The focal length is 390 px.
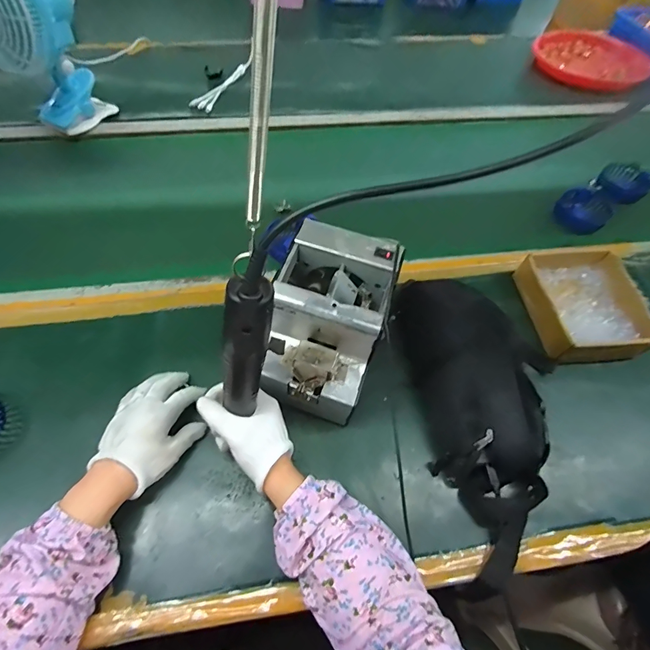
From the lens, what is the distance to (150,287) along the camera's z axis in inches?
22.58

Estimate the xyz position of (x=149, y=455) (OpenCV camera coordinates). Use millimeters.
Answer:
(-184, 137, 392)

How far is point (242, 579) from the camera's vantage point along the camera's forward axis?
1.256ft

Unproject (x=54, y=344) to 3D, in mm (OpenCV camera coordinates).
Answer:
(-363, 26, 498)

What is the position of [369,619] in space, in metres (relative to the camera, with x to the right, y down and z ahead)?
(0.037, 0.255, 0.331)

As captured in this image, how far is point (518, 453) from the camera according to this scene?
17.47 inches

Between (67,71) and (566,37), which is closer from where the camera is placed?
(67,71)

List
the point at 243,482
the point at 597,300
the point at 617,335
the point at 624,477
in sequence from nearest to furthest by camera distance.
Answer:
1. the point at 243,482
2. the point at 624,477
3. the point at 617,335
4. the point at 597,300

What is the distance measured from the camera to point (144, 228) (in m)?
0.693

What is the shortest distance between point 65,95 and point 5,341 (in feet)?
1.770

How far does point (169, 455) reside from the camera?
16.09 inches

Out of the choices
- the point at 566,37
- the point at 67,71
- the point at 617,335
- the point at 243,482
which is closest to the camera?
the point at 243,482

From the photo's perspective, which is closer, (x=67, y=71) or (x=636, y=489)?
(x=636, y=489)

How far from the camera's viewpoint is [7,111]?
844 mm

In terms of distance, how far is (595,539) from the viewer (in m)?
0.427

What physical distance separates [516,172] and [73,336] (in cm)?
84.4

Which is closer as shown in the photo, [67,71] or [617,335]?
[617,335]

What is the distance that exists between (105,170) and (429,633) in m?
0.899

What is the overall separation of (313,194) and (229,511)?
540mm

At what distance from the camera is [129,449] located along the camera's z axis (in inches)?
15.21

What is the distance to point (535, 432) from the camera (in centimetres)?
45.0

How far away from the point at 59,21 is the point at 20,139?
23.5 centimetres

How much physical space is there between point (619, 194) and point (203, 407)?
2.691ft
